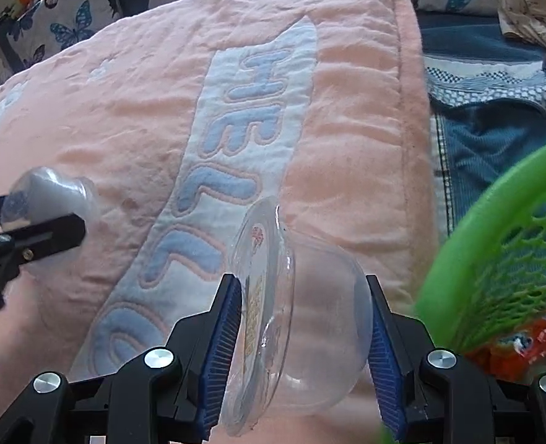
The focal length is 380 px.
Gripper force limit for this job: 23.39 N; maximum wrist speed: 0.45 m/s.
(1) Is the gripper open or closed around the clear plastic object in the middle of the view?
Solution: Open
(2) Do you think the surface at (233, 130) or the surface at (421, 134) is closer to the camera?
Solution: The surface at (421, 134) is closest.
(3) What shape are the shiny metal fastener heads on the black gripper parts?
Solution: Round and domed
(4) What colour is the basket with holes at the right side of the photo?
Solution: Green
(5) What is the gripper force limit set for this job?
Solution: The gripper force limit is 23.39 N.
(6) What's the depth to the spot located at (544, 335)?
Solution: The camera is 18.4 centimetres from the spot located at (544, 335).
